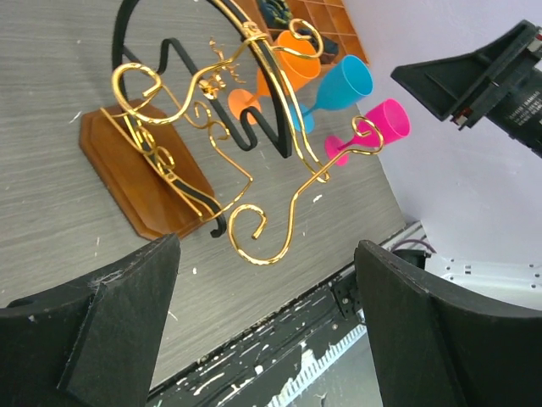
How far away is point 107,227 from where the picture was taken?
43.6cm

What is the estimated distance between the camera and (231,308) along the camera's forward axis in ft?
1.666

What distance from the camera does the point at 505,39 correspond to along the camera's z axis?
0.928 feet

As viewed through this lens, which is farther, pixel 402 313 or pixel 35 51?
pixel 35 51

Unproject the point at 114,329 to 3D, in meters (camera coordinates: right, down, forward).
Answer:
(-0.042, 0.033, 0.088)

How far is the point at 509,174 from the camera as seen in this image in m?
0.719

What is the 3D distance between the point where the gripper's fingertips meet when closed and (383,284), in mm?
56

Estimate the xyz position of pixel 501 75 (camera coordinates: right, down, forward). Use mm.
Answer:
(206, -114, 291)

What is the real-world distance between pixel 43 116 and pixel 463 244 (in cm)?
90.8

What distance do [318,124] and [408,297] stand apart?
0.698m

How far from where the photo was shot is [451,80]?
1.045ft

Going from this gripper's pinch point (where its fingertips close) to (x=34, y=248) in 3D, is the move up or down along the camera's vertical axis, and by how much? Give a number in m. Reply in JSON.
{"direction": "down", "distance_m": 0.034}

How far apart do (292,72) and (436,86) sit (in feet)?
0.741

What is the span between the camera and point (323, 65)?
744mm

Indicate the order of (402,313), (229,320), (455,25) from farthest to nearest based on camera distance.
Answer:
(455,25) > (229,320) > (402,313)

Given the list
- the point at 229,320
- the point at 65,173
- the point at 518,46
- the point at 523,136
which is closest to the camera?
the point at 518,46

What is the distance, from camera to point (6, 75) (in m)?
0.413

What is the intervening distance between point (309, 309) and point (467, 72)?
43.9cm

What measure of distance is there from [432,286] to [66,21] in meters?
0.592

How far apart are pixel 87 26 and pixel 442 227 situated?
876 mm

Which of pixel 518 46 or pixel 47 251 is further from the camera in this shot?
pixel 47 251

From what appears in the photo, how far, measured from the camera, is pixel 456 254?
2.783ft

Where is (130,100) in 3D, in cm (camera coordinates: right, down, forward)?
(-21.1, -15.7, 49.6)

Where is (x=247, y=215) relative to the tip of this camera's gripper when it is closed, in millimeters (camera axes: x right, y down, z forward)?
(-38, 3, 423)

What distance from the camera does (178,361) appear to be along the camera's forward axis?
1.451 feet

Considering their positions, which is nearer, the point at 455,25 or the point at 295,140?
the point at 295,140

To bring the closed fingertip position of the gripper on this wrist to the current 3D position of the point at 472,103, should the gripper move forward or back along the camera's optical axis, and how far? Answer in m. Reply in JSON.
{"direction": "forward", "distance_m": 0.161}
